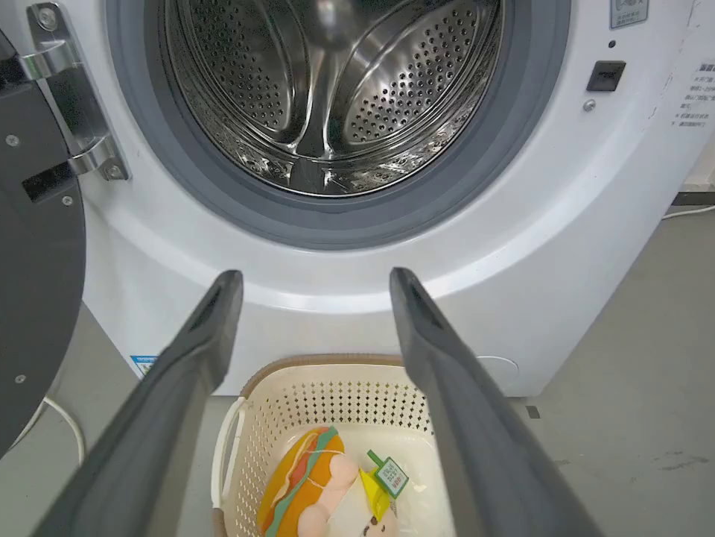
Query: Tell me the distance from the camera to the point at (10, 509).
Result: approximately 46.8 cm
Query: Tell me the distance from the camera to the point at (316, 365).
Result: approximately 48.5 cm
Query: Tell me the distance from the camera to the point at (706, 60).
Result: approximately 27.8 cm
Query: Tell me the distance from the camera to the point at (100, 391).
Result: approximately 61.3 cm
Query: Tell me the distance from the camera to the point at (126, 215).
Result: approximately 37.1 cm
Query: Tell me the distance from the camera to the point at (153, 280).
Result: approximately 41.1 cm
Query: For this image, determine the depth of the point at (631, 290).
Result: approximately 79.1 cm
